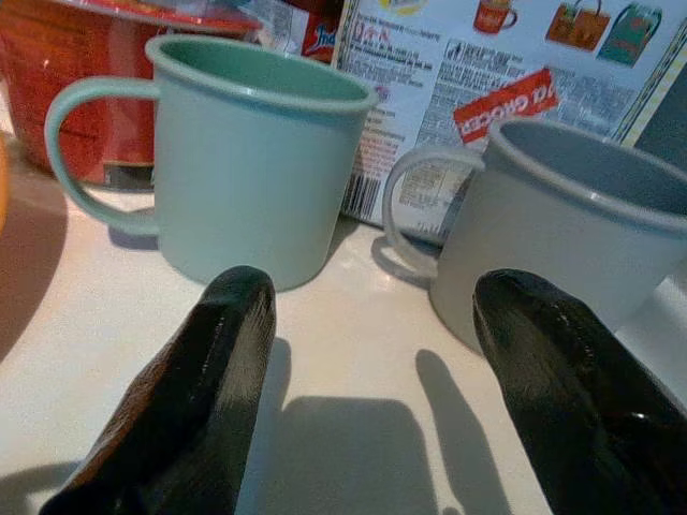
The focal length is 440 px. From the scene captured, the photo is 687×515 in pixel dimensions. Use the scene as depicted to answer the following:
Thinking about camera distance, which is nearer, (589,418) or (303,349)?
(589,418)

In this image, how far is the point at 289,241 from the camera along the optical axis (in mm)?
167

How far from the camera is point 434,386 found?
158mm

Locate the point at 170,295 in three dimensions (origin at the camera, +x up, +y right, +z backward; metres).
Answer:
(-0.016, -0.066, -0.165)

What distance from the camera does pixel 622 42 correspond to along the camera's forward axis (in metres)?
0.17

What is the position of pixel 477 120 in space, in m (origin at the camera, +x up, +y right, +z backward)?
(0.062, 0.062, -0.201)

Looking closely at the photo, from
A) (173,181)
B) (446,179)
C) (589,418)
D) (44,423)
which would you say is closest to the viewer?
(589,418)

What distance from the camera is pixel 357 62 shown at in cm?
20.0

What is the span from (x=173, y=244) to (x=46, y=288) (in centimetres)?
4.5

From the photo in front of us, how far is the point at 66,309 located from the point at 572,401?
0.15m

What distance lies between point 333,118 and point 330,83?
0.05m

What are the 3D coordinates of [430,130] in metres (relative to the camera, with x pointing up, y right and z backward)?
(0.060, 0.042, -0.208)

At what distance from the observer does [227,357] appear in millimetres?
68

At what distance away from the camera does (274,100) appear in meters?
0.13

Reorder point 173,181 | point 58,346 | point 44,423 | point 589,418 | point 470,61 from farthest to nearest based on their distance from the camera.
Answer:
point 470,61 → point 173,181 → point 58,346 → point 44,423 → point 589,418

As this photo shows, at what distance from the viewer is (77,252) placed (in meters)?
0.17

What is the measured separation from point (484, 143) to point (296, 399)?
0.478ft

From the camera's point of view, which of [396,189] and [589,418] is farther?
[396,189]

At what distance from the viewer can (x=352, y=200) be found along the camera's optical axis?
238 millimetres

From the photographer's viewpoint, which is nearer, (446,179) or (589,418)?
(589,418)

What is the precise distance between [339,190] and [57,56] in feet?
0.41

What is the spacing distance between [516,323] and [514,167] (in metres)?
0.08

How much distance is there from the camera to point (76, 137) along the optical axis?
7.60 inches
